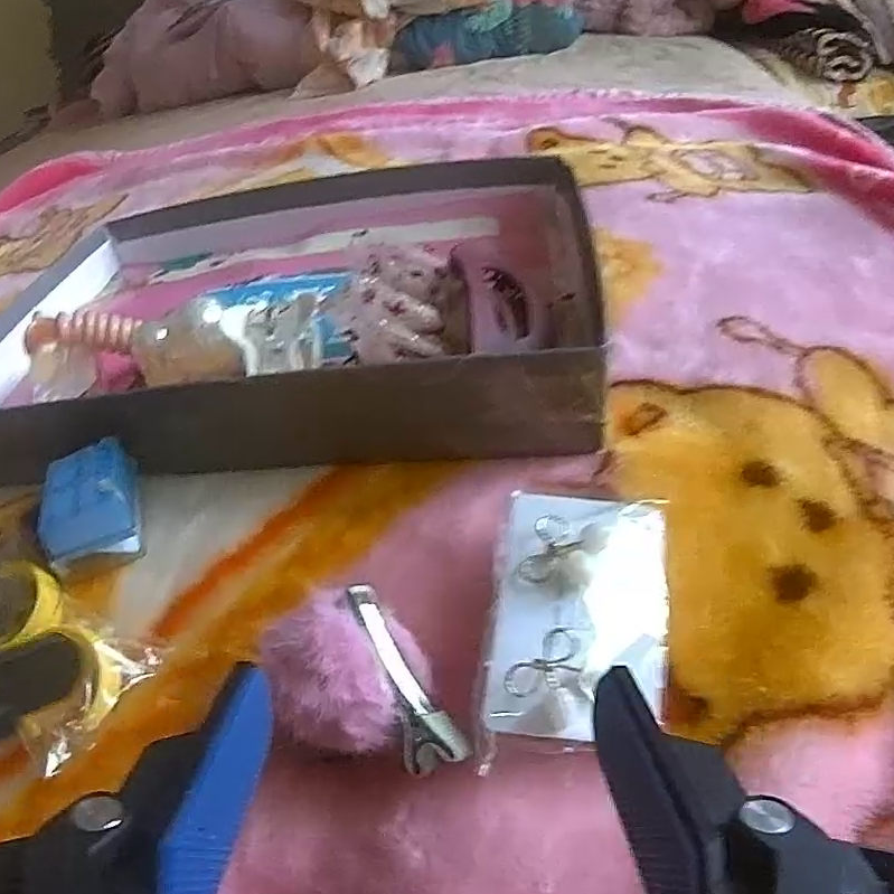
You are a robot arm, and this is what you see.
Nudge the fluffy pink pom-pom hair clip @ (349, 681) a little rightward in the picture: are the white card @ (576, 614) and the fluffy pink pom-pom hair clip @ (349, 681) then further apart or closer together?

Closer together

Is the fluffy pink pom-pom hair clip @ (349, 681)'s center x pixel coordinate greater than the white card @ (576, 614)'s?

No

